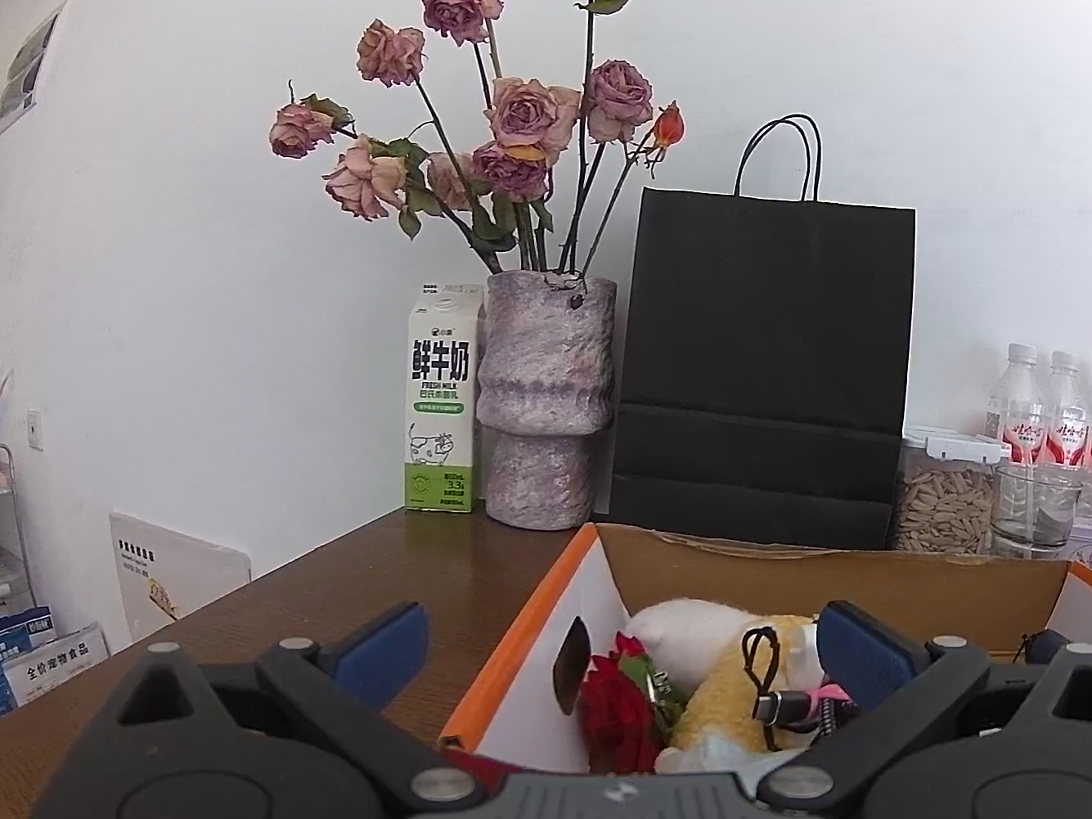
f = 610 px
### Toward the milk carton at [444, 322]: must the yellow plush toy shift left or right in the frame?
left

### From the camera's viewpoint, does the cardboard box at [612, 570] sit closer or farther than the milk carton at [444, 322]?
closer

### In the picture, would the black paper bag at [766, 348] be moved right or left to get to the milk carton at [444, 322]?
left

